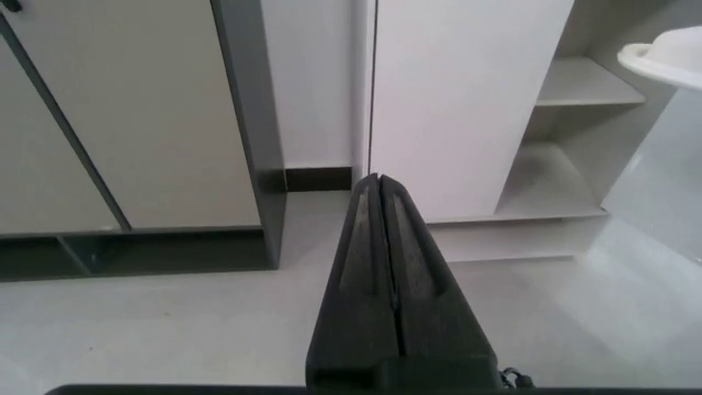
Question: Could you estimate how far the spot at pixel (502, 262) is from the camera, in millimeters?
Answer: 775 mm

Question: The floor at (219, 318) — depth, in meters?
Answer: 0.674 m

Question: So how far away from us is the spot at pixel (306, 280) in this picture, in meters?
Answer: 0.739 m

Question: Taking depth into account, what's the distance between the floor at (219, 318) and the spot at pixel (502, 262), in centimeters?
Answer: 59.1 cm

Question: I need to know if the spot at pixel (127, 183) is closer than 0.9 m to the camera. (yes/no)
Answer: Yes

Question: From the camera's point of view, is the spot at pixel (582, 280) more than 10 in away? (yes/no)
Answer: Yes

